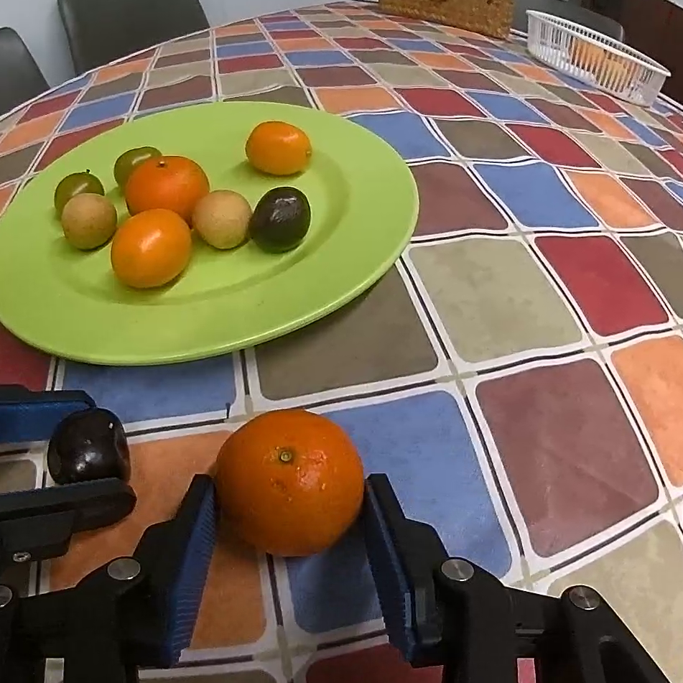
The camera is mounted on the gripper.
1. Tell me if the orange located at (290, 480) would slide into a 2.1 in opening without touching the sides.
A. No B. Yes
B
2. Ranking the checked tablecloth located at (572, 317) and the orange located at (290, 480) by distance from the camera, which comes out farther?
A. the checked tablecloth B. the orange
A
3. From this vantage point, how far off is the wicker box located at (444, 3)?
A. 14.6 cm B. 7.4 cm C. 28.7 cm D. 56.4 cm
D
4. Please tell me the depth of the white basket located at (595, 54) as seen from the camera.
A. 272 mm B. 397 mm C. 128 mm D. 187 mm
B
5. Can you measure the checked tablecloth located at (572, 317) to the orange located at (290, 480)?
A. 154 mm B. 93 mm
A
